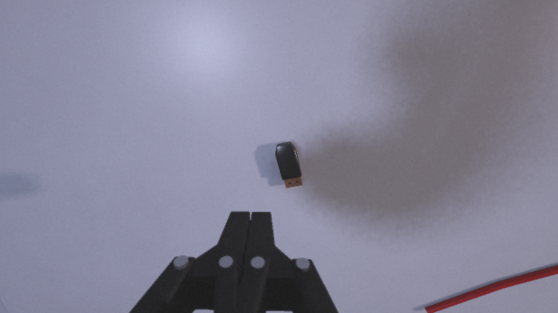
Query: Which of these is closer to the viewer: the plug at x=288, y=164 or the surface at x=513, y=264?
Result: The plug at x=288, y=164
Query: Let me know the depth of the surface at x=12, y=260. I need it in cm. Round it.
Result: Approx. 26 cm
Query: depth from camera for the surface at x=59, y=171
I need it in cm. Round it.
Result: Approx. 21 cm
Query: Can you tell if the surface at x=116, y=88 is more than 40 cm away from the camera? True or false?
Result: False
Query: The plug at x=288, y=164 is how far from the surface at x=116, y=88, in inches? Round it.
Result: Approx. 6 in
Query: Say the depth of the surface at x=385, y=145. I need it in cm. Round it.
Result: Approx. 19 cm
